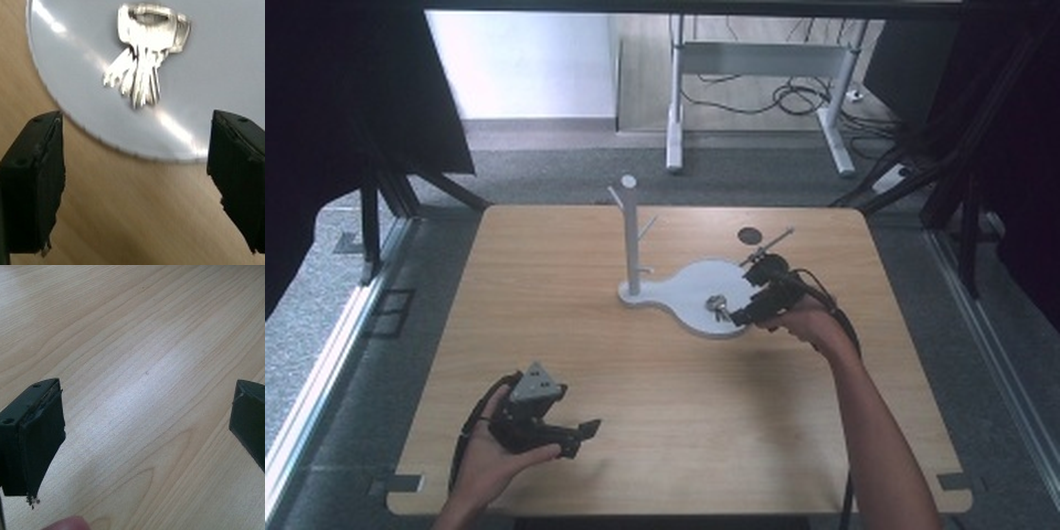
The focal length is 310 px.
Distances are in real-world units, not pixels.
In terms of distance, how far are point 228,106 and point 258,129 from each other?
3.28 inches

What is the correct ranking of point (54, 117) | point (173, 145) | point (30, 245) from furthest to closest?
point (173, 145)
point (54, 117)
point (30, 245)

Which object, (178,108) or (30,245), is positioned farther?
(178,108)

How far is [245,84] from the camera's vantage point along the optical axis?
170 mm

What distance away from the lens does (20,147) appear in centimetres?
7.6

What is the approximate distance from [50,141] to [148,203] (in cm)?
9.6

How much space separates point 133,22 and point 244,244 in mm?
132

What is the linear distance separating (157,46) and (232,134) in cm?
9.8

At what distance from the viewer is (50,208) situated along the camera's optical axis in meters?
0.081

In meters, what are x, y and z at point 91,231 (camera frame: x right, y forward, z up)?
(-0.022, 0.164, -0.052)

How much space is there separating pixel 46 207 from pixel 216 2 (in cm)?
15.3

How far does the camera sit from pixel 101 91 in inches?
6.55

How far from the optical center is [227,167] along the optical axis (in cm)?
8.9

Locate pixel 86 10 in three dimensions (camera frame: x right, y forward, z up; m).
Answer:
(-0.027, 0.175, 0.071)

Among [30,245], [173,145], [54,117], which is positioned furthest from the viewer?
[173,145]

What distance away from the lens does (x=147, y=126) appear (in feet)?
0.537

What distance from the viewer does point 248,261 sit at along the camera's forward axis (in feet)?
0.539

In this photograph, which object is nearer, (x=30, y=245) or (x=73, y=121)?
(x=30, y=245)

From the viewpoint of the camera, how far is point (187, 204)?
16.7cm

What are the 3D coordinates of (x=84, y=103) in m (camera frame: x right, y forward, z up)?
(-0.026, 0.165, 0.016)

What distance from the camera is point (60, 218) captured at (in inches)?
6.48

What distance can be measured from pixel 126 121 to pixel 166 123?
0.021 meters

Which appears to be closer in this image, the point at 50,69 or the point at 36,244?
the point at 36,244
